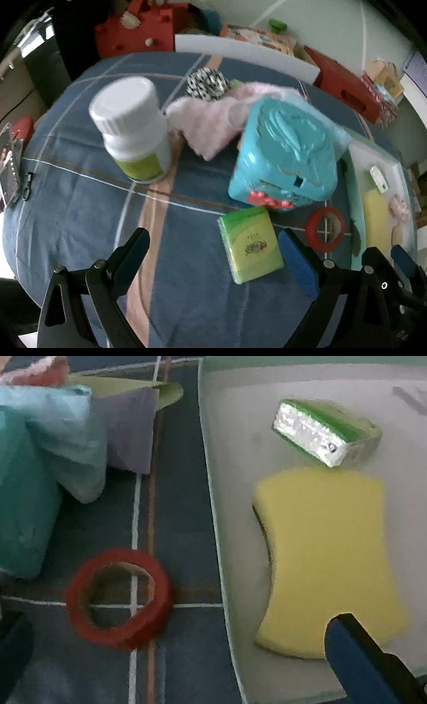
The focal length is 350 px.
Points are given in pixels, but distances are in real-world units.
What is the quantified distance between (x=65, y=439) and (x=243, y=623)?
138mm

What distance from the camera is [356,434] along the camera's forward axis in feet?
0.575

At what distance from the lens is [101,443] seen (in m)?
0.182

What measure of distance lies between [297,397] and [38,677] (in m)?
0.261

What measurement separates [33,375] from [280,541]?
18.9 centimetres

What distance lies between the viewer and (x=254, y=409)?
24.8cm

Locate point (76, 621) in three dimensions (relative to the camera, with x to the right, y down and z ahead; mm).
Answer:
(-72, 49, 172)

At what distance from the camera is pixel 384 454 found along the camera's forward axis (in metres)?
0.224

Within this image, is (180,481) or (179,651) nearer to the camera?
(179,651)

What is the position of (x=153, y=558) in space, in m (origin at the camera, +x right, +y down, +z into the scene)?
(-0.035, 0.016, 0.201)

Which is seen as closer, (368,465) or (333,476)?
(333,476)

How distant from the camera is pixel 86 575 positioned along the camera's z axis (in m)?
0.184

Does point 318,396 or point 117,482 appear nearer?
point 117,482

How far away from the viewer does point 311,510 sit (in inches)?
6.79

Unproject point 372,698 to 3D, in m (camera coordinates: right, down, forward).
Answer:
(0.043, 0.044, 0.079)

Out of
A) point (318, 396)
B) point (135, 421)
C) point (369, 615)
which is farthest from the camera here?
point (318, 396)

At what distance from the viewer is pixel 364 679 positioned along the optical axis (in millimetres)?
84

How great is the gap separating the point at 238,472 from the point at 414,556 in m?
0.124

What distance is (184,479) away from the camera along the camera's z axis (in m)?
0.226

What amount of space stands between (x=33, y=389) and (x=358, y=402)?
23.3 centimetres

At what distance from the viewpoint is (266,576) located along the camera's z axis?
18.9 cm

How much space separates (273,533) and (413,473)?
0.127m

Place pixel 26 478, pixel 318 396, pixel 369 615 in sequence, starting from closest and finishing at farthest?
1. pixel 369 615
2. pixel 26 478
3. pixel 318 396
